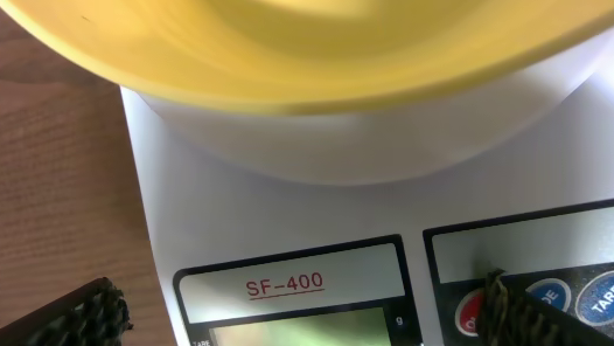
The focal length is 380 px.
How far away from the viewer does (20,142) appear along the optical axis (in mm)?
149

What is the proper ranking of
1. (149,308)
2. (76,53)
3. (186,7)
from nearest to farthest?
(76,53)
(186,7)
(149,308)

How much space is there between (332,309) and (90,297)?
0.199ft

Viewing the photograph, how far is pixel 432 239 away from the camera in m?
0.099

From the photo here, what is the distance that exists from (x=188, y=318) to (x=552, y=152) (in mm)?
110

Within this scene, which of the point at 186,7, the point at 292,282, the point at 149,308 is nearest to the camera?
the point at 186,7

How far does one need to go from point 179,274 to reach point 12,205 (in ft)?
0.297

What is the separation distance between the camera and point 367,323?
0.345ft

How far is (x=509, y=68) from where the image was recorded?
1.48 inches

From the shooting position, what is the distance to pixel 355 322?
106 millimetres

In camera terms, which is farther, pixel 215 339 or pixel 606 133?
pixel 215 339

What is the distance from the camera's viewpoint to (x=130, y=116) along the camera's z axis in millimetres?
114

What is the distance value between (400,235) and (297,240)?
2.8cm

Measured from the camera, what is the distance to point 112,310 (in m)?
0.096

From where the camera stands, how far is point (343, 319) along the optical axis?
0.106 metres

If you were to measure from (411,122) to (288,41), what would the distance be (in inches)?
1.30

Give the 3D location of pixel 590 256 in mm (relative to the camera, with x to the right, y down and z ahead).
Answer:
(70, 21, 93)

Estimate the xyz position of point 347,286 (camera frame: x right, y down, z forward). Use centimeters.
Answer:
(1.1, 3.1, 10.4)

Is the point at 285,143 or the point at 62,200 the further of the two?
the point at 62,200

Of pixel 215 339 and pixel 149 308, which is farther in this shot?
pixel 149 308

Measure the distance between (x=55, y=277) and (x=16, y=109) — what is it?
0.225 ft

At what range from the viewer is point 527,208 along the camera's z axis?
0.094m

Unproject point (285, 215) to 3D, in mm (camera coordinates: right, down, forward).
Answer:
(-6, 12, 105)
